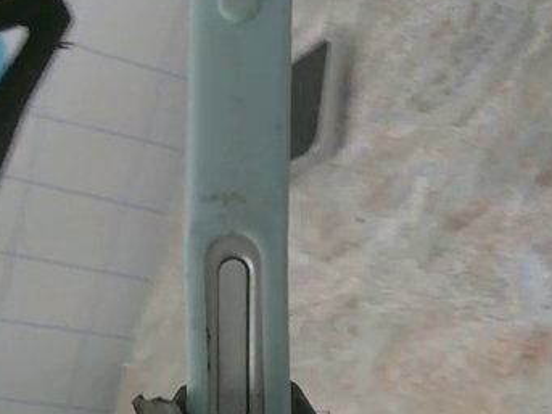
From the viewpoint of this photo, the point at column 279, row 361 is 62mm away.
The camera sees the point at column 332, row 261 at a depth of 330mm.
From the viewpoint of this photo, the point at column 142, row 358 is 547mm away.
The point at column 142, row 358 and the point at column 230, row 44 are 520mm apart.
Of the point at column 488, row 50 and the point at column 311, row 128, the shallower in depth is the point at column 488, row 50.
Comparing the point at column 451, row 203 and the point at column 230, row 44, the smaller distance from the camera belongs to the point at column 230, row 44.
The point at column 488, row 50 lies at a distance from the point at column 332, row 261 of about 127mm.
